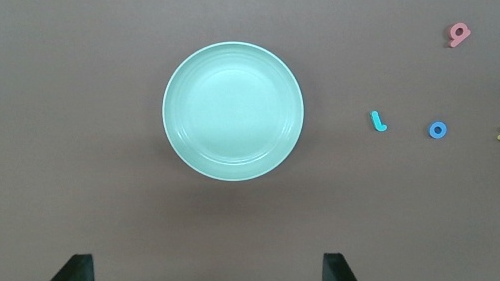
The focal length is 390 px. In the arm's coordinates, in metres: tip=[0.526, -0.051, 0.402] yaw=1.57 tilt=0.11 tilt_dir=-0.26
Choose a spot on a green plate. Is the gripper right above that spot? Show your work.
Green plate: pixel (232, 106)
Where the gripper would land: (234, 104)
Error right in the image ~ -0.003 m
Error up in the image ~ -0.004 m
Image right, in the arm's axes = (cos(yaw), sin(yaw)) = (cos(1.57), sin(1.57)) = (0.001, 1.000)
Image up, in the arm's axes = (-sin(yaw), cos(yaw)) = (-1.000, 0.001)
Move = error right * image right + error up * image up = -0.003 * (0.001, 1.000) + (-0.004) * (-1.000, 0.001) = (0.004, -0.003) m
New position = tip + move = (0.526, -0.051) + (0.004, -0.003) = (0.530, -0.054) m
Distance to move = sqrt(0.004**2 + (-0.003)**2) = 0.005 m
Lined up (within 0.02 m)? 0.005 < 0.02, so yes
